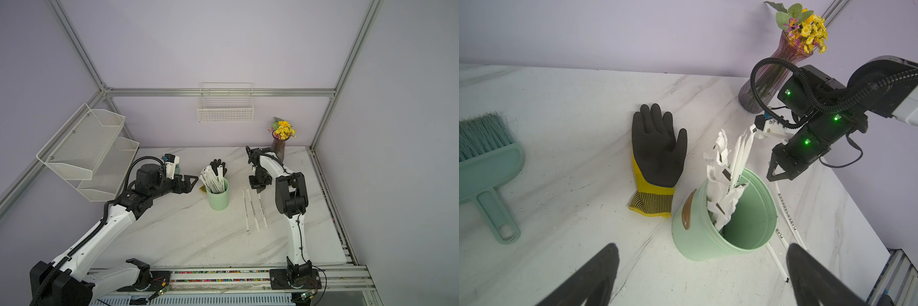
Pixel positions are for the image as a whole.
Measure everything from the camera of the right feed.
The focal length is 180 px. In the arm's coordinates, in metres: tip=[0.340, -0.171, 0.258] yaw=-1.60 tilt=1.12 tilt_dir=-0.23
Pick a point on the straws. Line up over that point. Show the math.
Straws: pixel (725, 173)
Going straight down, the gripper lands at: (646, 274)
Offset right in the image ≈ 0.026 m
Offset up in the image ≈ 0.060 m
Image right, in the arm's axes = (cos(yaw), sin(yaw)) = (cos(-1.60), sin(-1.60)) = (-0.029, -1.000)
Image up, in the arm's axes = (-sin(yaw), cos(yaw)) = (1.000, -0.029)
Move = offset right * image right + offset up * image up = 0.026 * (-0.029, -1.000) + 0.060 * (1.000, -0.029) = (0.059, -0.028) m
New position = tip + move = (0.340, -0.171) + (0.059, -0.028) = (0.399, -0.199) m
Distance to move = sqrt(0.059^2 + (-0.028)^2) = 0.065 m
Already lined up (within 0.02 m)? 0.065 >= 0.02, so no
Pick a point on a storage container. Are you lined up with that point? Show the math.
Storage container: pixel (702, 237)
Going straight down, the gripper lands at: (646, 274)
Offset right in the image ≈ 0.047 m
Offset up in the image ≈ 0.031 m
Image right, in the arm's axes = (cos(yaw), sin(yaw)) = (cos(-1.60), sin(-1.60)) = (-0.029, -1.000)
Image up, in the arm's axes = (-sin(yaw), cos(yaw)) = (1.000, -0.029)
Move = offset right * image right + offset up * image up = 0.047 * (-0.029, -1.000) + 0.031 * (1.000, -0.029) = (0.030, -0.048) m
New position = tip + move = (0.340, -0.171) + (0.030, -0.048) = (0.370, -0.219) m
Distance to move = sqrt(0.030^2 + (-0.048)^2) = 0.057 m
Lined up (within 0.02 m)? 0.057 >= 0.02, so no
